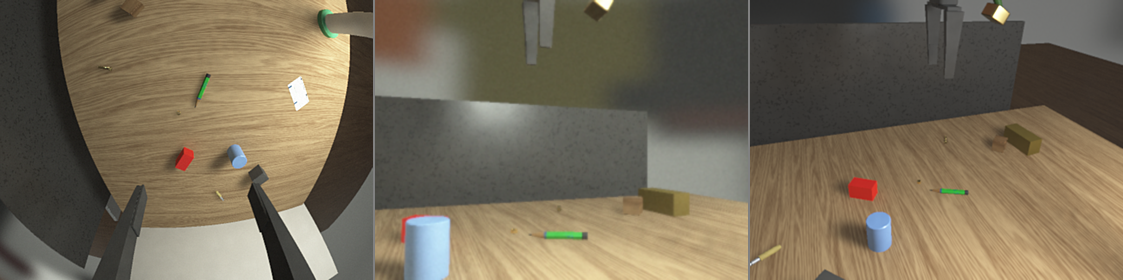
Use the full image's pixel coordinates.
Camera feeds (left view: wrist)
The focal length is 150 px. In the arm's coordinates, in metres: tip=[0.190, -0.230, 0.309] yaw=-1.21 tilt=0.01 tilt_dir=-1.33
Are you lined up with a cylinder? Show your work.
Cylinder: pixel (237, 156)
Where the gripper would land: (189, 100)
Error right in the picture ≈ 0.118 m
Error up in the picture ≈ -0.123 m
Picture right, in the arm's axes = (cos(yaw), sin(yaw)) = (cos(-1.21), sin(-1.21)) = (0.353, -0.936)
Picture up, in the arm's axes = (-sin(yaw), cos(yaw)) = (0.936, 0.353)
Move = error right × picture right + error up × picture up = 0.118 × (0.353, -0.936) + (-0.123) × (0.936, 0.353) = (-0.073, -0.154) m
Target = tip + move = (0.190, -0.230) + (-0.073, -0.154) = (0.117, -0.384) m
Length of the move = √((-0.073)² + (-0.154)²) = 0.170 m
Lined up (within 0.02 m)? 0.170 ≥ 0.02, so no
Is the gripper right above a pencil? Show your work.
Pencil: pixel (203, 88)
Where the gripper would land: (189, 100)
Error right in the picture ≈ 0.030 m
Error up in the picture ≈ 0.032 m
Picture right, in the arm's axes = (cos(yaw), sin(yaw)) = (cos(-1.21), sin(-1.21)) = (0.353, -0.936)
Picture up, in the arm's axes = (-sin(yaw), cos(yaw)) = (0.936, 0.353)
Move = error right × picture right + error up × picture up = 0.030 × (0.353, -0.936) + 0.032 × (0.936, 0.353) = (0.041, -0.017) m
Target = tip + move = (0.190, -0.230) + (0.041, -0.017) = (0.231, -0.247) m
Length of the move = √(0.041² + (-0.017)²) = 0.044 m
Lined up (within 0.02 m)? 0.044 ≥ 0.02, so no
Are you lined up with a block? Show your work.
Block: pixel (184, 159)
Where the gripper would land: (189, 100)
Error right in the picture ≈ -0.012 m
Error up in the picture ≈ -0.143 m
Picture right, in the arm's axes = (cos(yaw), sin(yaw)) = (cos(-1.21), sin(-1.21)) = (0.353, -0.936)
Picture up, in the arm's axes = (-sin(yaw), cos(yaw)) = (0.936, 0.353)
Move = error right × picture right + error up × picture up = -0.012 × (0.353, -0.936) + (-0.143) × (0.936, 0.353) = (-0.138, -0.039) m
Target = tip + move = (0.190, -0.230) + (-0.138, -0.039) = (0.052, -0.269) m
Length of the move = √((-0.138)² + (-0.039)²) = 0.143 m
Lined up (within 0.02 m)? 0.143 ≥ 0.02, so no
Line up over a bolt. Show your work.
Bolt: pixel (106, 68)
Where the gripper would land: (189, 100)
Error right in the picture ≈ -0.192 m
Error up in the picture ≈ 0.094 m
Picture right, in the arm's axes = (cos(yaw), sin(yaw)) = (cos(-1.21), sin(-1.21)) = (0.353, -0.936)
Picture up, in the arm's axes = (-sin(yaw), cos(yaw)) = (0.936, 0.353)
Move = error right × picture right + error up × picture up = -0.192 × (0.353, -0.936) + 0.094 × (0.936, 0.353) = (0.020, 0.213) m
Target = tip + move = (0.190, -0.230) + (0.020, 0.213) = (0.210, -0.017) m
Length of the move = √(0.020² + 0.213²) = 0.214 m
Lined up already (within 0.02 m)? 0.214 ≥ 0.02, so no
